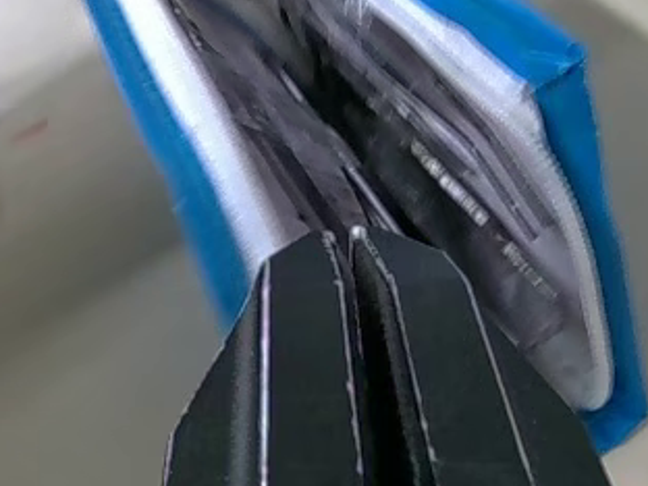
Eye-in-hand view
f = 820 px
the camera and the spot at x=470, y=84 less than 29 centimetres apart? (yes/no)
Yes.
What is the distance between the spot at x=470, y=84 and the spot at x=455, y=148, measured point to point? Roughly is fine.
3 centimetres.
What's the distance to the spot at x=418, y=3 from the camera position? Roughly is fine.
13 centimetres.
